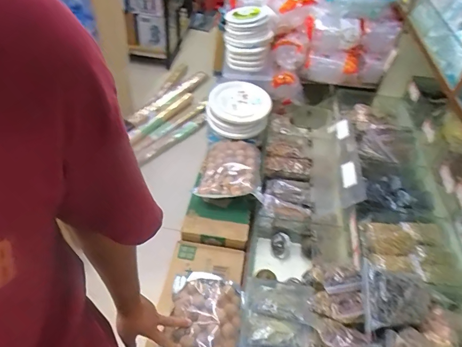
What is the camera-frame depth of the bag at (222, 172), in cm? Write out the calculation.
Opposite edges: (194, 187), (259, 187)
Physical size across the view ~ 21.6 cm
Size in pixels = 259 - 194 = 65 px
Focal length ~ 350 px
Distance = focal length * physical size / size in pixels = 350 * 21.6 / 65 = 116.3 cm
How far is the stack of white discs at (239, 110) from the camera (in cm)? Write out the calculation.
Opposite edges: (205, 109), (271, 109)
Physical size across the view ~ 24.3 cm
Size in pixels = 271 - 205 = 66 px
Distance = focal length * physical size / size in pixels = 350 * 24.3 / 66 = 128.9 cm
